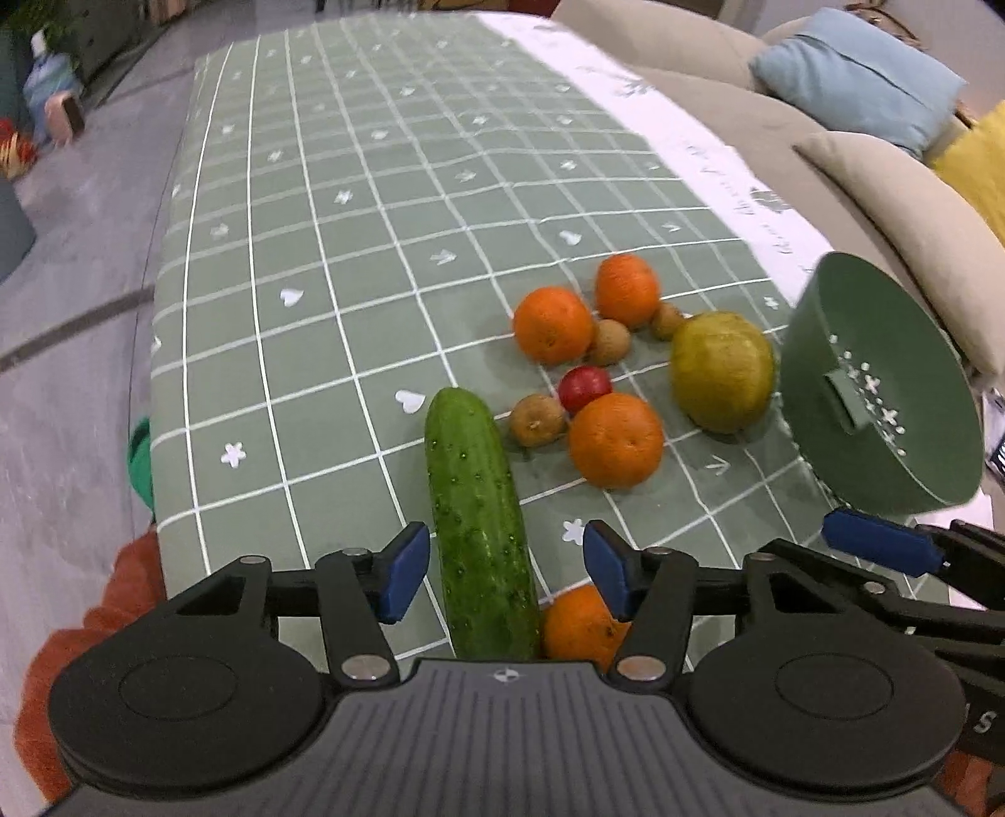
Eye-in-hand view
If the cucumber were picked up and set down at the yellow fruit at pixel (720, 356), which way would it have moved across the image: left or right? right
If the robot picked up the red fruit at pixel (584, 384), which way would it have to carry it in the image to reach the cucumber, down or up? down
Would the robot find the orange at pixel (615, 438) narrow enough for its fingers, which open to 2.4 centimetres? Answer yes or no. no
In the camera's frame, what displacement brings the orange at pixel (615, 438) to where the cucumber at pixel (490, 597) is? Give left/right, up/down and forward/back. left: 5.5 centimetres, down: 5.9 centimetres and back: 3.7 centimetres
